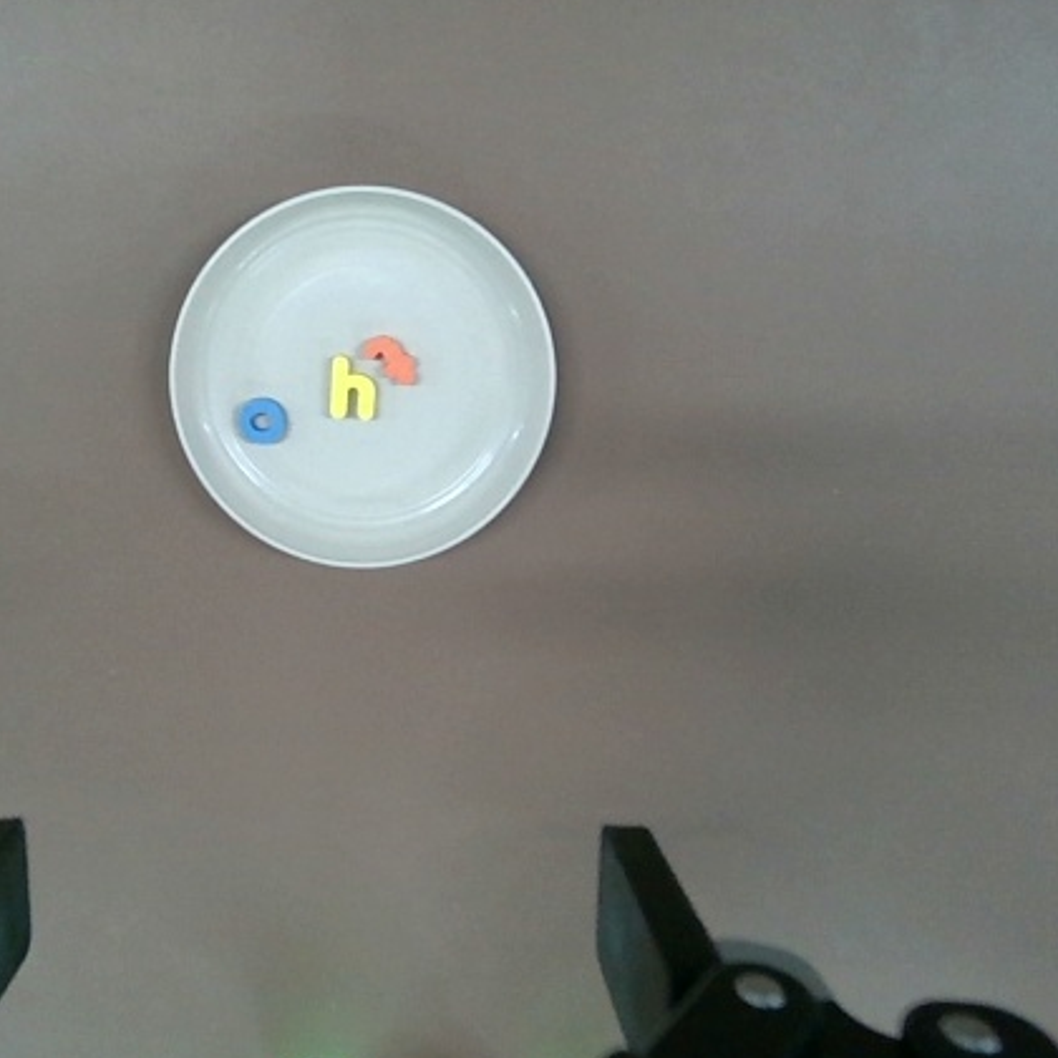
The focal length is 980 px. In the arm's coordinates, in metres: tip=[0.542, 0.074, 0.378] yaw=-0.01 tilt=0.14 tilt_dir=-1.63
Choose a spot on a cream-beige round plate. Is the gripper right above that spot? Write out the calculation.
Cream-beige round plate: at (459, 474)
Spot straight below the gripper: (363, 424)
Gap right in the picture ≈ 0.052 m
Gap up in the picture ≈ -0.028 m
Picture right, in the arm's axes = (cos(yaw), sin(yaw)) = (cos(-0.01), sin(-0.01)) = (1.000, -0.010)
Picture up, in the arm's axes = (-sin(yaw), cos(yaw)) = (0.010, 1.000)
Move = gap right × picture right + gap up × picture up = 0.052 × (1.000, -0.010) + (-0.028) × (0.010, 1.000) = (0.052, -0.029) m
New position = tip + move = (0.542, 0.074) + (0.052, -0.029) = (0.594, 0.045) m
Distance to move = √(0.052² + (-0.029)²) = 0.060 m
Lined up (within 0.02 m)? 0.060 ≥ 0.02, so no
